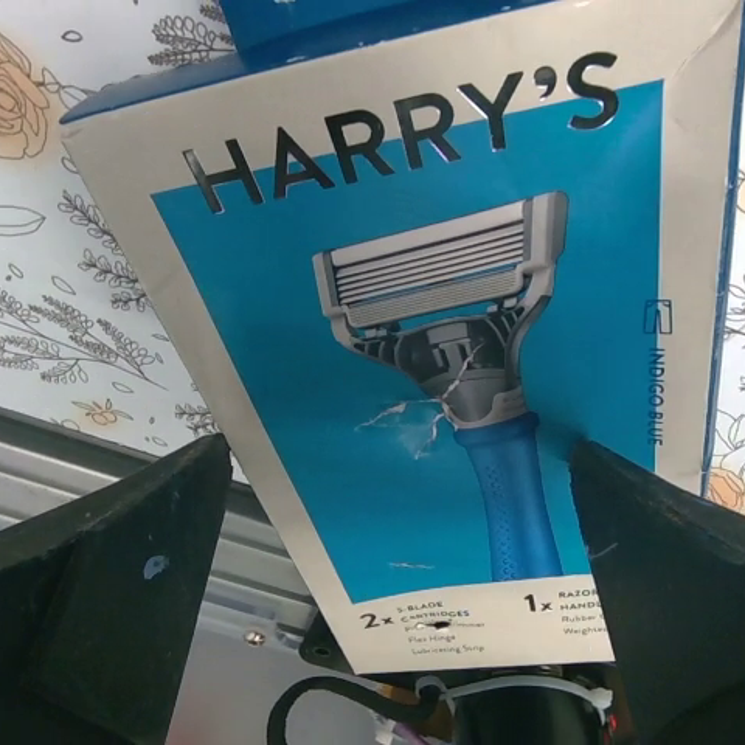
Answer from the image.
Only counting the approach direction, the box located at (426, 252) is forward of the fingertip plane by 7 millimetres.
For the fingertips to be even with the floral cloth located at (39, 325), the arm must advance 44 millimetres.
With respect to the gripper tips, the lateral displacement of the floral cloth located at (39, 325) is 108 millimetres left.
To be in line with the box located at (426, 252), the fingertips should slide 5 millimetres right.
